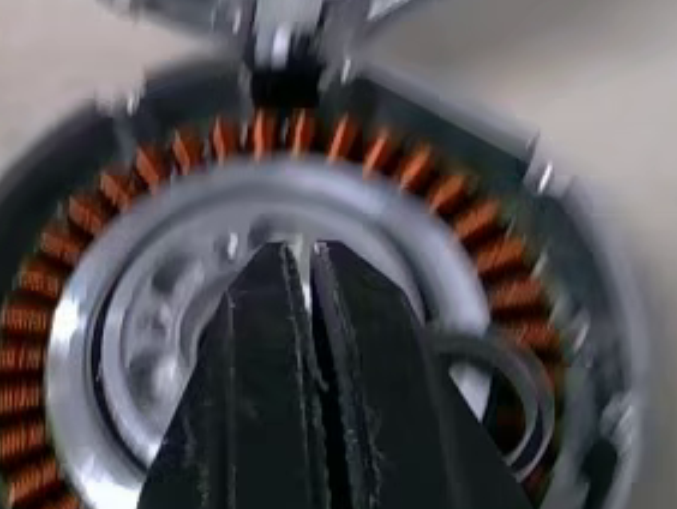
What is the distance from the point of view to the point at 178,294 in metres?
0.127

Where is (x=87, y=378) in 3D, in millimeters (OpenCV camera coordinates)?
(-33, 16, 122)

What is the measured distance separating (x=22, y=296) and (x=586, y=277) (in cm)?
7.5

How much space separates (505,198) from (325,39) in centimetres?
3.4

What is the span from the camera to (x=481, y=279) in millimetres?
128

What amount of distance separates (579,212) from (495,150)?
1.5 centimetres

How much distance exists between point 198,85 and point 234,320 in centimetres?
6.7

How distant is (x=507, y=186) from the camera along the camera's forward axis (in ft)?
0.438

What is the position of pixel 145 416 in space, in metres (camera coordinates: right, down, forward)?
(-0.024, 0.020, 0.119)

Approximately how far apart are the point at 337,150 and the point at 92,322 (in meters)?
0.043

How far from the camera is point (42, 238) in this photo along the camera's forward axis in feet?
0.440

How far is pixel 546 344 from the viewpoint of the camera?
0.400 ft

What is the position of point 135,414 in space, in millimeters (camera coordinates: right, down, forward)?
(-25, 20, 119)

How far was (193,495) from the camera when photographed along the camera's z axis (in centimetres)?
6.8

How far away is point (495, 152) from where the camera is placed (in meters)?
0.134

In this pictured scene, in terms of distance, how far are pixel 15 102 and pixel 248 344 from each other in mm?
113

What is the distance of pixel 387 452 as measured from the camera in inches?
2.83

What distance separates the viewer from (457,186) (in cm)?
13.3
